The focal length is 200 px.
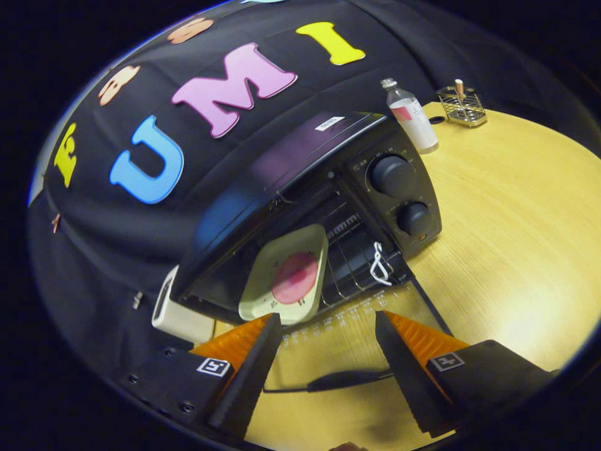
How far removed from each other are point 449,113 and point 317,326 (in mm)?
615

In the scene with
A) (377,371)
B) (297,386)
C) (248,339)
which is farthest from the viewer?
(297,386)

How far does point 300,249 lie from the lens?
0.250 metres

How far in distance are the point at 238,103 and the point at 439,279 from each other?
741mm

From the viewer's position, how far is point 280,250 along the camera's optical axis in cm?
27.5

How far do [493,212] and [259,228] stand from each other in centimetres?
28.4

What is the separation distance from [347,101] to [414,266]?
2.217 ft

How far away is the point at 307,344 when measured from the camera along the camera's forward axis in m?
0.241

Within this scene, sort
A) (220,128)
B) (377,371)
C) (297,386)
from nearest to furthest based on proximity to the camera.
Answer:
(377,371), (297,386), (220,128)

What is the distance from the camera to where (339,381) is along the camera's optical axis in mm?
166

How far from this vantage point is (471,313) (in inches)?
5.22

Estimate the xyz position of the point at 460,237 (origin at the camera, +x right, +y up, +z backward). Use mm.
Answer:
(197, -15, -198)

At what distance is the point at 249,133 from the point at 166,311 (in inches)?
24.82

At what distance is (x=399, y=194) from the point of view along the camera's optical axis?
0.498ft

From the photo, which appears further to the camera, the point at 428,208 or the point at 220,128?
the point at 220,128

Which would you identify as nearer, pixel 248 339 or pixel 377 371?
pixel 248 339

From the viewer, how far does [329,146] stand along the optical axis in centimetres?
14.2

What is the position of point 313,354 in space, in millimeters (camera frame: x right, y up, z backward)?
(12, -197, -222)

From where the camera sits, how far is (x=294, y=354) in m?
0.241

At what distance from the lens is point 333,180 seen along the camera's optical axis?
148mm

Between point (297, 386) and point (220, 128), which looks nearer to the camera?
point (297, 386)

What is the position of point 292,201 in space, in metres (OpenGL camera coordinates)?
(-0.006, 0.020, -0.151)

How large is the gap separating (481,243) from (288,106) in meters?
0.681
